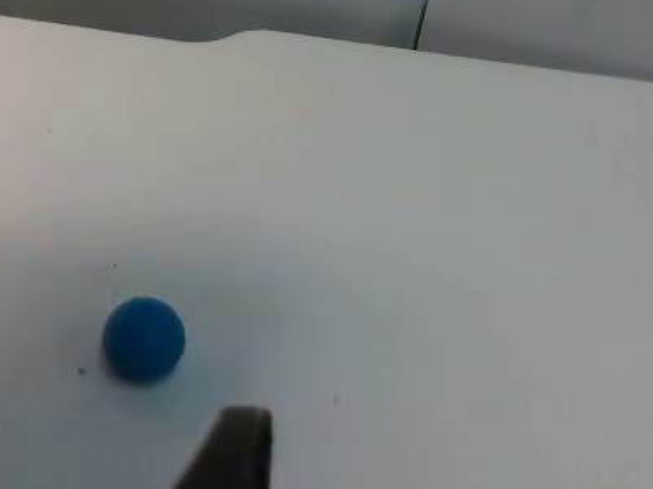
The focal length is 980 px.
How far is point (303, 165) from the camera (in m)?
0.68
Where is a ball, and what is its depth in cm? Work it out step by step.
Location: (143, 340)
Endpoints: (143, 297), (143, 386)
Size in the image = 386 - 297 = 89 px
True size: about 4.7 cm
Distance from the camera = focal length * true size / size in the image = 980 * 4.7 / 89 = 51.8 cm
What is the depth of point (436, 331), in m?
0.59
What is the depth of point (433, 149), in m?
0.71
